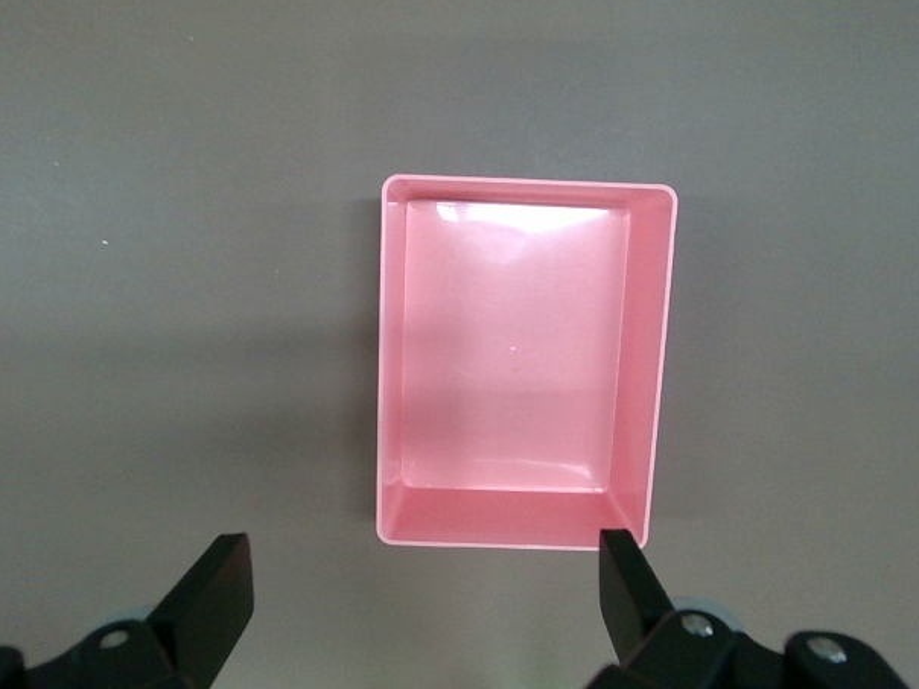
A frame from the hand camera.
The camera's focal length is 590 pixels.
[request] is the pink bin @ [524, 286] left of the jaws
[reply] no
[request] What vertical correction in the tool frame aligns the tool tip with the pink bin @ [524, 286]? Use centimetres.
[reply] Move 5.0 cm up.
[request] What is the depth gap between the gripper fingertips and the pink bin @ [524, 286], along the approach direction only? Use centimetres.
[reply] Around 42.8 cm forward.
